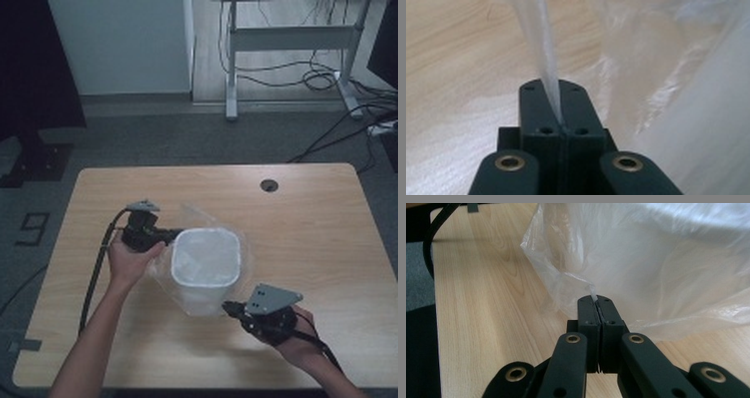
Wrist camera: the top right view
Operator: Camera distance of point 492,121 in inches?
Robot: 8.6 inches.
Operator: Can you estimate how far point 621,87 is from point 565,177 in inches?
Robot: 8.0 inches.
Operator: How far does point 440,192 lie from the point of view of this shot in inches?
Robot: 7.0 inches.
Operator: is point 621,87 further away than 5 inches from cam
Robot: Yes.
